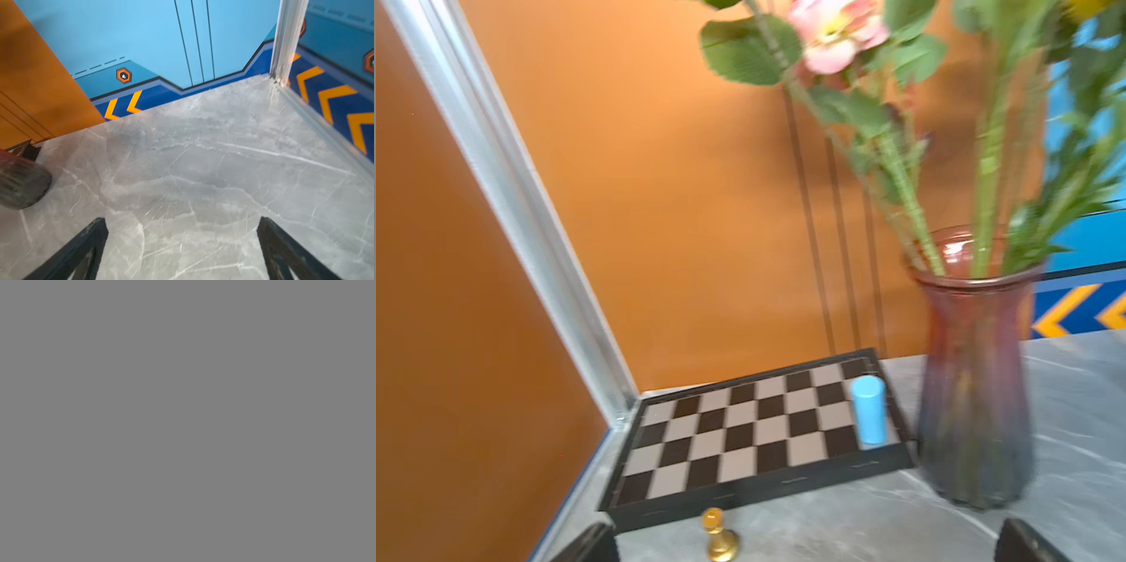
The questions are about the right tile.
How far from the camera would you say the blue cylinder at column 867, row 408 is?
A) 20 cm
B) 11 cm
C) 37 cm
D) 70 cm

C

How far must the fingertips go to be at the gold pawn at column 721, row 538?
A) 54 cm
B) 31 cm
C) 94 cm

B

How far do I shift left or right to line up with the chessboard at column 745, row 437?
A) 7 cm to the right
B) 7 cm to the left

B

